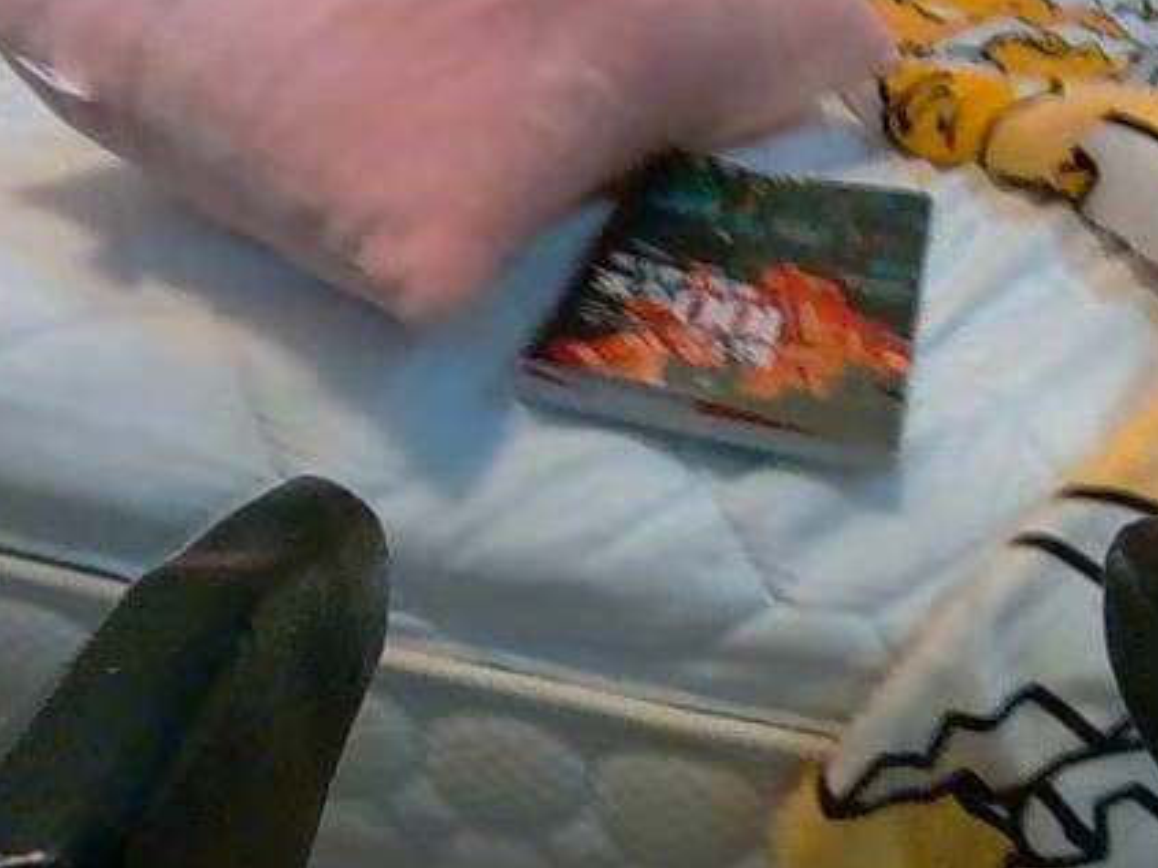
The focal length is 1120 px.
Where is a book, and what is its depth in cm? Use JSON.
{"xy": [737, 310], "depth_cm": 44.7}
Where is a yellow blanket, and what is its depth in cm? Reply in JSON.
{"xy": [986, 831], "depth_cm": 36.4}
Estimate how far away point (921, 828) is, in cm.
36.9
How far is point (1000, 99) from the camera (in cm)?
59.3
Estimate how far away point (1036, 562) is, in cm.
36.5
